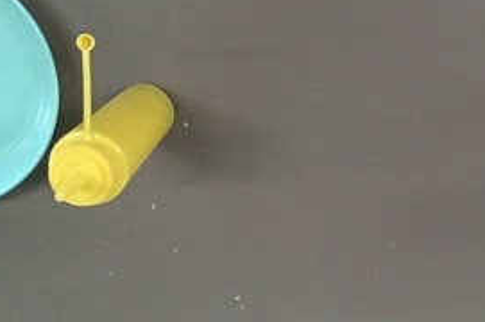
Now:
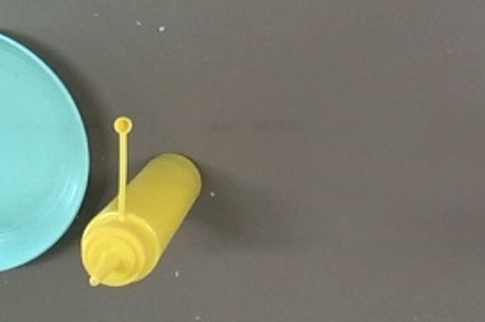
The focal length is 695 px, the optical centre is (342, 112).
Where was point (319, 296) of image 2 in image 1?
[296, 225]
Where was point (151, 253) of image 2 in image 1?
[119, 173]
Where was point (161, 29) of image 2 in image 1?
out of view
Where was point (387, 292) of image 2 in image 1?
[364, 220]
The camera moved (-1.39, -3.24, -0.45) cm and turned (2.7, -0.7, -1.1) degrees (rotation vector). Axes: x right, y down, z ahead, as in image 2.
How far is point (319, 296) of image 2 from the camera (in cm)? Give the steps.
Match in image 1: (296, 225)
Lens distortion: small
Without the rotation = (296, 225) rotated by (-2.7, 0.7, 1.1) degrees = (302, 258)
Shift in y = 258 − 296 = -38 px
Pixels from centre = 258 − 112 = 146 px
Depth = (focal length × move down − pixels from centre × move ahead) ÷ shift = (695 × (-3.24) − 146 × (-0.45)) ÷ (-38) = (-2251.8 − (-65.7)) ÷ (-38) = -2186.1 ÷ (-38) = 57.5 cm
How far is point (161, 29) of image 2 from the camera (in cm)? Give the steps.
Match in image 1: out of view, so can't triangulate
Depth ≈ 53.1 cm
